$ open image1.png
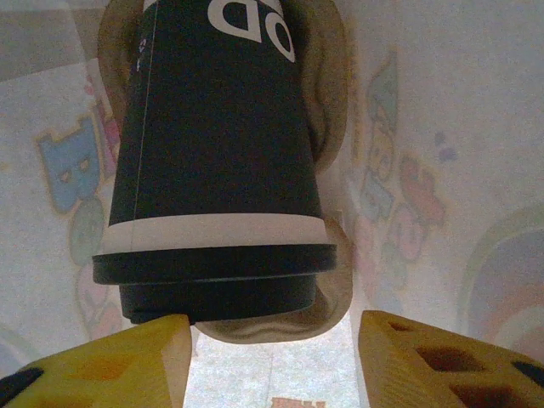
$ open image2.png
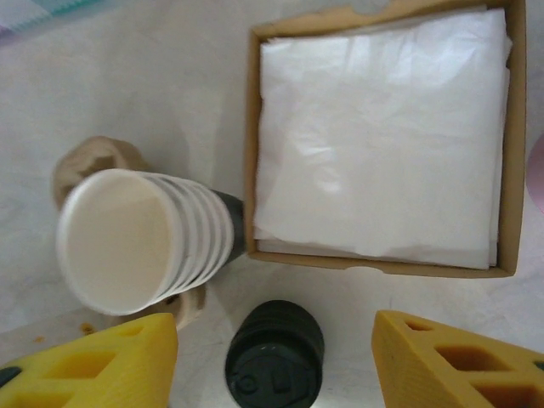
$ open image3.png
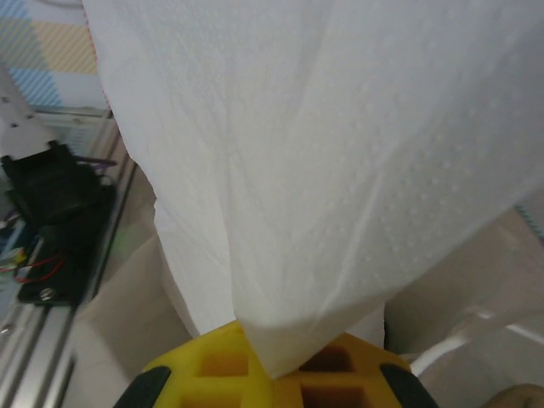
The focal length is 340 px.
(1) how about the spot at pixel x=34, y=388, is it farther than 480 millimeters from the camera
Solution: no
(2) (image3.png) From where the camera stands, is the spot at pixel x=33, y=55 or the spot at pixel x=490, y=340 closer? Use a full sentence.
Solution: Of the spot at pixel x=33, y=55 and the spot at pixel x=490, y=340, the shallower in depth is the spot at pixel x=490, y=340.
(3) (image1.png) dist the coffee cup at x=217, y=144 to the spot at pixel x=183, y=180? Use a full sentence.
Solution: As the crow flies, the coffee cup at x=217, y=144 to the spot at pixel x=183, y=180 is 14 millimeters.
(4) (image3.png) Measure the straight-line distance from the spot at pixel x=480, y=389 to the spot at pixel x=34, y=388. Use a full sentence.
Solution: Measured in 3D, the distance from the spot at pixel x=480, y=389 to the spot at pixel x=34, y=388 is 500 millimeters.
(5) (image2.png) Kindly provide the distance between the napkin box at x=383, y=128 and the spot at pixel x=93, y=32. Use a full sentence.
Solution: Measured point to point, the napkin box at x=383, y=128 and the spot at pixel x=93, y=32 are 394 millimeters apart.
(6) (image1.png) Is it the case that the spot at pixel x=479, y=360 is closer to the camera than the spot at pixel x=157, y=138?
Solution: yes
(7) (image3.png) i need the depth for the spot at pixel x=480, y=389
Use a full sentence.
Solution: From where the picture was taken, the spot at pixel x=480, y=389 is about 398 millimeters away.
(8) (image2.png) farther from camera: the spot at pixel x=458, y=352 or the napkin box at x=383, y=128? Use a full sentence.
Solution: As for the spot at pixel x=458, y=352 and the napkin box at x=383, y=128, the farther away is the napkin box at x=383, y=128.
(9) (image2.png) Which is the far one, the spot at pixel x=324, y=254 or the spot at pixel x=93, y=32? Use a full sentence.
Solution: Given the spot at pixel x=324, y=254 and the spot at pixel x=93, y=32, the farther one from the lens is the spot at pixel x=93, y=32.
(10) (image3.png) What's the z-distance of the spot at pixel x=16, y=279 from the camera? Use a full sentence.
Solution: Along the camera's viewing axis, the spot at pixel x=16, y=279 is 406 millimeters out.
